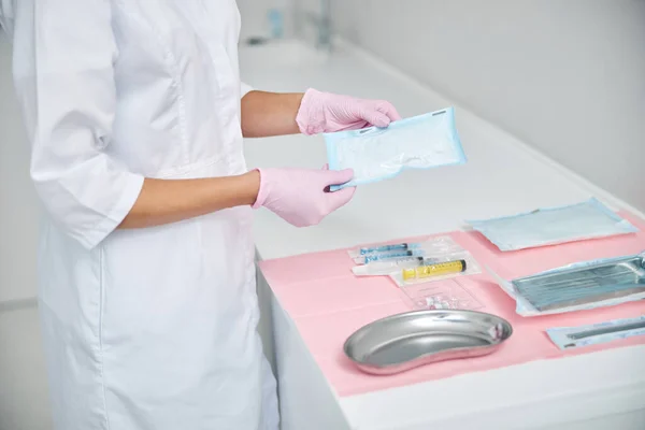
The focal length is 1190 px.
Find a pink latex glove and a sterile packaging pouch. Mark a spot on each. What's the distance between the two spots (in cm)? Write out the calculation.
Pink latex glove: pixel (341, 113), depth ≈ 176.3 cm
Sterile packaging pouch: pixel (553, 226), depth ≈ 177.3 cm
Gap in the image plane ≈ 35.6 cm
Depth gap = 177.3 - 176.3 = 1.0 cm
Distance = √(gap in the image plane² + depth gap²) = √(35.6² + 1.0²) = 35.6 cm
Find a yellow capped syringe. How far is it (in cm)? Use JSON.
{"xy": [433, 270], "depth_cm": 164.4}
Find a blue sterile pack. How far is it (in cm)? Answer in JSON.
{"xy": [396, 147], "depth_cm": 165.2}
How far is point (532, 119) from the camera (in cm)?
213.5
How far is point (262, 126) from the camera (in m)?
1.778
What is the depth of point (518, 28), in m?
2.139
